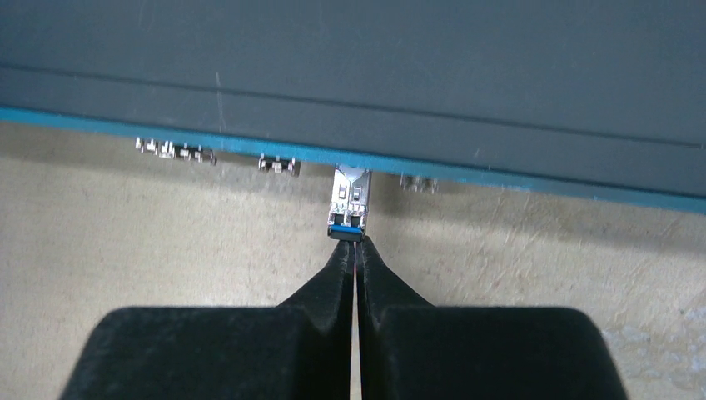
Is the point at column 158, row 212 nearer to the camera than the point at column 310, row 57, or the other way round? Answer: the point at column 310, row 57
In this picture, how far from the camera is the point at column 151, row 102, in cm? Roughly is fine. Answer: 13 cm
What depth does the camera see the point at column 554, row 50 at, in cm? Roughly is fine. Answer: 12 cm
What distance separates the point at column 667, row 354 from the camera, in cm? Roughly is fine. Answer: 16 cm
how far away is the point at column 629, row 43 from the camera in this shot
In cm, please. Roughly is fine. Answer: 11 cm
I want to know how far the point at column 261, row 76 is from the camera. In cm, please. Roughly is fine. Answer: 13 cm
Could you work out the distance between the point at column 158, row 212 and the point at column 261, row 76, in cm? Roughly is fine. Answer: 10 cm
